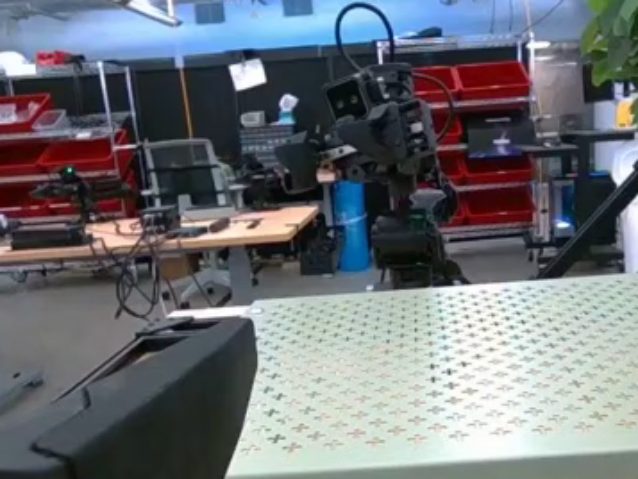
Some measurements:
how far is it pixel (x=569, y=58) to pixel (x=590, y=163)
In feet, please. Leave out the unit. 4.9
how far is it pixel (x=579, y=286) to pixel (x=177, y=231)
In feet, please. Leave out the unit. 6.7
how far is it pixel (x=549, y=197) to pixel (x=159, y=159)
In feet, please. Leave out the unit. 9.2
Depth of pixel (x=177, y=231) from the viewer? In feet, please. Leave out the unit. 7.5
